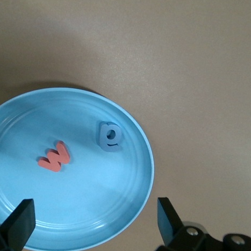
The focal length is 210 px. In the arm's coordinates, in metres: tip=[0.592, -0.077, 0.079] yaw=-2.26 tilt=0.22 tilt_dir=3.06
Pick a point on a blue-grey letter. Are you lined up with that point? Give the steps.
Blue-grey letter: pixel (109, 135)
Spot straight below the gripper: (91, 157)
Gap right in the picture ≈ 0.020 m
Gap up in the picture ≈ 0.027 m
Picture right, in the arm's axes = (cos(yaw), sin(yaw)) = (cos(-2.26), sin(-2.26)) = (-0.636, -0.772)
Picture up, in the arm's axes = (-sin(yaw), cos(yaw)) = (0.772, -0.636)
Move = gap right × picture right + gap up × picture up = 0.020 × (-0.636, -0.772) + 0.027 × (0.772, -0.636) = (0.008, -0.033) m
Target = tip + move = (0.592, -0.077) + (0.008, -0.033) = (0.600, -0.110) m
Length of the move = √(0.008² + (-0.033)²) = 0.034 m
Lined up (within 0.02 m)? 0.034 ≥ 0.02, so no
